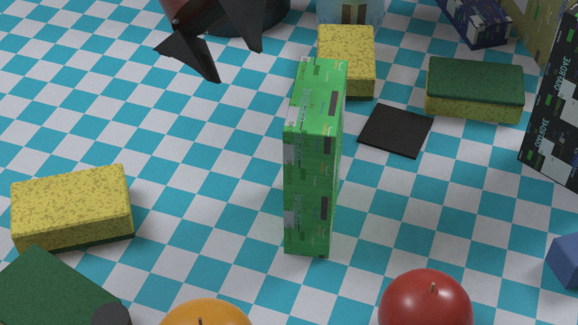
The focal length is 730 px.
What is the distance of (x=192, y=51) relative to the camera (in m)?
0.53

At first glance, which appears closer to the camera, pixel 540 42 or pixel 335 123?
pixel 335 123

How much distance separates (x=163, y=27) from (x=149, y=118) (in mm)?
167

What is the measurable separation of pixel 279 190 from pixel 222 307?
0.20 meters

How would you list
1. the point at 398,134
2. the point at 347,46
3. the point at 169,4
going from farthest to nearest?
the point at 347,46 → the point at 398,134 → the point at 169,4

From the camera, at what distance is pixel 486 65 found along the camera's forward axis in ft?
2.60

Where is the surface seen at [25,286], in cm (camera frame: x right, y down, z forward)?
(-21.7, 10.2, 59.7)

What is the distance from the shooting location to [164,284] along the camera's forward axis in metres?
0.63

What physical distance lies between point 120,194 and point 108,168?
37 millimetres

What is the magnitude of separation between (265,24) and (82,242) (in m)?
0.36

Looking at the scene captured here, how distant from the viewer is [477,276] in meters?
0.64

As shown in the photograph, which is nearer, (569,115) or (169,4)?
(169,4)

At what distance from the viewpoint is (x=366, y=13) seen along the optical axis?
84.9 centimetres

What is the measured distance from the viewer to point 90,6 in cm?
92.8

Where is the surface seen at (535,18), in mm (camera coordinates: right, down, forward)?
(283, -165, 832)

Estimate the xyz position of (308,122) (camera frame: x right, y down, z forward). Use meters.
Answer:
(0.015, -0.030, 0.551)

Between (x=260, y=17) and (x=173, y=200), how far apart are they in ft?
0.78

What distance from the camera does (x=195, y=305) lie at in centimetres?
53.4

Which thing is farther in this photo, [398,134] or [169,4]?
[398,134]

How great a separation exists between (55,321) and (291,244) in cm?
20.7

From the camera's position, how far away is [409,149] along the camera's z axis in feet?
2.44

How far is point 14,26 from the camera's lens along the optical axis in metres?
0.90

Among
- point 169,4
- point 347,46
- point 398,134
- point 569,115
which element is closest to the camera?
point 169,4
